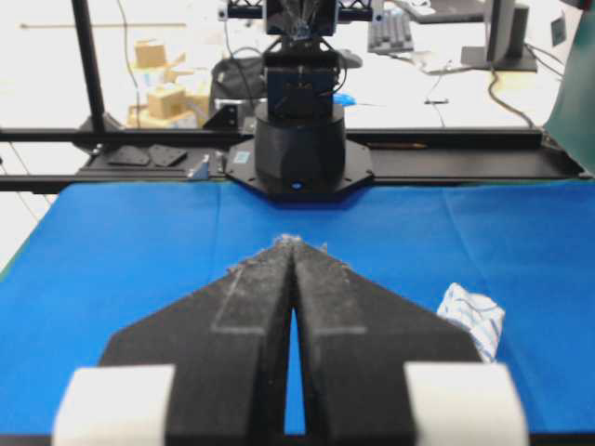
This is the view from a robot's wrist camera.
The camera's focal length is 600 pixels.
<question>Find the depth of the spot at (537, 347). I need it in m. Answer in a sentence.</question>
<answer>The spot at (537, 347) sits about 0.551 m away.</answer>
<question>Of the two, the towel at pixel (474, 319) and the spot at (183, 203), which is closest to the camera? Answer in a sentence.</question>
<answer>The towel at pixel (474, 319) is the nearer one.</answer>
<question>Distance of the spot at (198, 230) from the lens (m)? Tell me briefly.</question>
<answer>Approximately 0.706 m.</answer>
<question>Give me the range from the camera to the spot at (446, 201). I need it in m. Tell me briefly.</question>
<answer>Roughly 0.778 m from the viewpoint.</answer>
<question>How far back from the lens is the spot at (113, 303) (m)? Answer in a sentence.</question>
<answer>It's about 0.587 m away.</answer>
